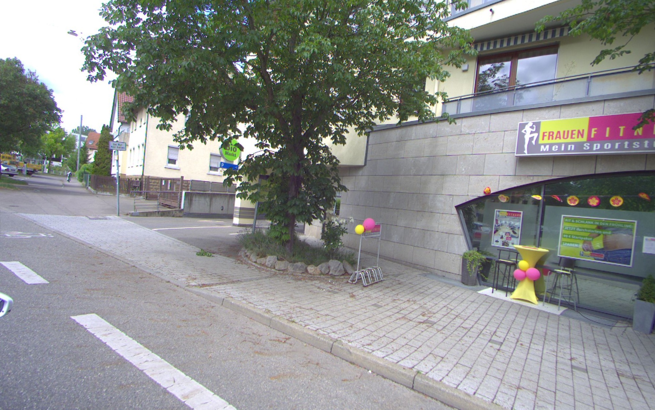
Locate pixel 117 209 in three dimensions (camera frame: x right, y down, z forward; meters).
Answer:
(-10.02, -0.19, 15.99)

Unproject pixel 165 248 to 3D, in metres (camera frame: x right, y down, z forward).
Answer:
(-4.27, 0.87, 8.81)

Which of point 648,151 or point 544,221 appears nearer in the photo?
point 648,151

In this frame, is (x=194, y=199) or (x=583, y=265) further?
(x=194, y=199)

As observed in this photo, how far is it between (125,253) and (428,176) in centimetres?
799

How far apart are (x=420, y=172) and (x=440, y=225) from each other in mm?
1638

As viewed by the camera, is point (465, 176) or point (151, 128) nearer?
point (465, 176)

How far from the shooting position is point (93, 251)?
7403mm

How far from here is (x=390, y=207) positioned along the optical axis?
10815mm

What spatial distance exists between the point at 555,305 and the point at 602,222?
191cm

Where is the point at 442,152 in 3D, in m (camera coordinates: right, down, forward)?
(3.18, -1.66, 9.40)

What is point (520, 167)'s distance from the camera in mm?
7885

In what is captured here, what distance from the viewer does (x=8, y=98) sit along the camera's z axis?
18489mm

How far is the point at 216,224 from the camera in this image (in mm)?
16058

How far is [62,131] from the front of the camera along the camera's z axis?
72457mm

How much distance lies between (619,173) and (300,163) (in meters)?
6.64

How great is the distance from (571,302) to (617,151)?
3089 millimetres

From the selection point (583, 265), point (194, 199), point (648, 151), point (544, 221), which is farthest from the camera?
point (194, 199)

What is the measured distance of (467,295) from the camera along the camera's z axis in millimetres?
7231

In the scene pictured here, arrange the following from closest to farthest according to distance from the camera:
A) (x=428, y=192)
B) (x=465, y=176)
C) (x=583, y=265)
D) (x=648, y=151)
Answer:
(x=648, y=151), (x=583, y=265), (x=465, y=176), (x=428, y=192)

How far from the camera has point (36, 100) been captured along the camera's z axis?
20.0 m

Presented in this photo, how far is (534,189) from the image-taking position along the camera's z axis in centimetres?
775

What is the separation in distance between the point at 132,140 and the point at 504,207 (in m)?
33.1
